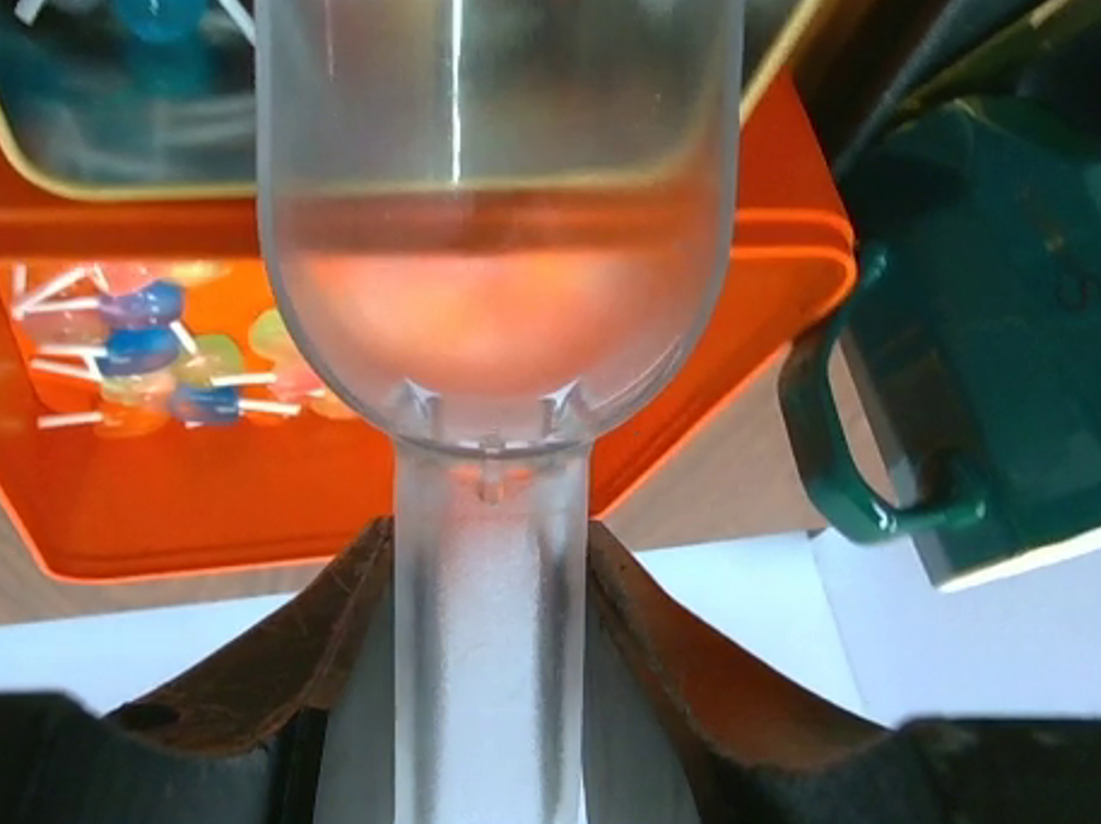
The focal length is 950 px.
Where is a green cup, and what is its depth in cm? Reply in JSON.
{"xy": [1049, 369], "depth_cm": 20.8}
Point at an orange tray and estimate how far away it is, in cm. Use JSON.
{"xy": [107, 511], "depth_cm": 29.7}
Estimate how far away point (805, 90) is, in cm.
23.0
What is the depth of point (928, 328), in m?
0.22
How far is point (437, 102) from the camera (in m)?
0.10
